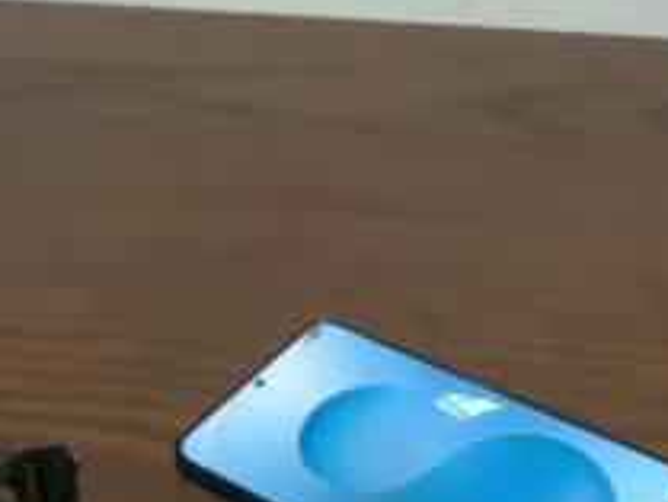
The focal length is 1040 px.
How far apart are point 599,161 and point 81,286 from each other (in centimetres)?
22.5

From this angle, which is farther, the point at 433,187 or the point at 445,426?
the point at 433,187

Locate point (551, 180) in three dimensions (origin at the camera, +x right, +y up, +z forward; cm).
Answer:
(9.7, 3.1, 45.3)

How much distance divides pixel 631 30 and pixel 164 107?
0.857 feet

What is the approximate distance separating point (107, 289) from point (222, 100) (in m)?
0.154

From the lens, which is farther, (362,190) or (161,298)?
(362,190)

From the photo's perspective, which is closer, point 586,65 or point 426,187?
point 426,187

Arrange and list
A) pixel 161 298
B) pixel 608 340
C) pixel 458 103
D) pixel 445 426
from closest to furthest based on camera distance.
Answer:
1. pixel 445 426
2. pixel 608 340
3. pixel 161 298
4. pixel 458 103

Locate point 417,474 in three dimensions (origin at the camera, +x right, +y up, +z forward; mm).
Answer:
(26, -67, 318)

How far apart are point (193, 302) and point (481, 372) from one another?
11.2 centimetres

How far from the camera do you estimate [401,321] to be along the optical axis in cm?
38.3

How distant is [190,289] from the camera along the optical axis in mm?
408

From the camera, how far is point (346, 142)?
0.494 meters

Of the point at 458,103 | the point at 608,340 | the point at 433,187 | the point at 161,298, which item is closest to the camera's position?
the point at 608,340

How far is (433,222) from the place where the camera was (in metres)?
0.433

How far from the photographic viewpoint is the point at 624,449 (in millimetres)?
317

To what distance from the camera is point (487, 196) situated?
447 mm

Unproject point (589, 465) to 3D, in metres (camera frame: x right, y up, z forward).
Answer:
(0.078, -0.066, 0.314)

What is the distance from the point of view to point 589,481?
30.8 cm

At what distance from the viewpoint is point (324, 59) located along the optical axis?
1.871 ft

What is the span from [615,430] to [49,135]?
1.008 ft

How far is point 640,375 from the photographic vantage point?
0.347 meters

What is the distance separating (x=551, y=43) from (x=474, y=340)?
265mm
